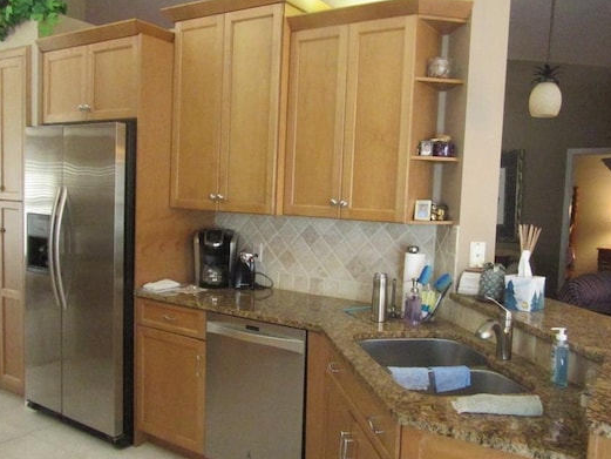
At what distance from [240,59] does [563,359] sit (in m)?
2.17

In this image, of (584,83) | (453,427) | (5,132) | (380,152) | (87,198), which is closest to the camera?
(453,427)

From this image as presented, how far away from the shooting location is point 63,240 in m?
3.07

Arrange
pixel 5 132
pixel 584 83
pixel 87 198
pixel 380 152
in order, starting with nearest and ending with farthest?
pixel 380 152
pixel 87 198
pixel 5 132
pixel 584 83

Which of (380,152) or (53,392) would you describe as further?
(53,392)

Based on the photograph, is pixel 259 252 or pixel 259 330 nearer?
pixel 259 330

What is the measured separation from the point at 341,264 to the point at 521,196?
3.52 meters

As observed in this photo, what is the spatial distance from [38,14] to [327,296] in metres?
2.57

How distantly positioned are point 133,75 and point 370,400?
88.5 inches

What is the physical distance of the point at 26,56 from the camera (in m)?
3.47

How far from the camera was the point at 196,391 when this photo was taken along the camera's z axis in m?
2.77

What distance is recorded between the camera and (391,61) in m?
2.48

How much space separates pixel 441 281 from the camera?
245 cm

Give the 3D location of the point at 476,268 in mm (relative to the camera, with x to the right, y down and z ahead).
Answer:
(826, 187, 2492)

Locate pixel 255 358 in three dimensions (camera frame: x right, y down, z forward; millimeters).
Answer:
(-247, 634, 2546)

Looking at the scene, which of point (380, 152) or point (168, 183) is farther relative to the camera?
point (168, 183)

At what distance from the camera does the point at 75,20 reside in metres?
3.74

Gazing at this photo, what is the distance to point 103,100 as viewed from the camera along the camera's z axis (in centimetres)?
313

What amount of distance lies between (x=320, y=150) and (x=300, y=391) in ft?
3.93

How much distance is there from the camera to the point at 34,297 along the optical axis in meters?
3.28

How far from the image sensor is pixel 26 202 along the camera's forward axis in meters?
3.32

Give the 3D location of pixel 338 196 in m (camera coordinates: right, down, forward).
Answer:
(0.17, -0.16, 2.64)

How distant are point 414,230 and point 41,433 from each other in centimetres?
253
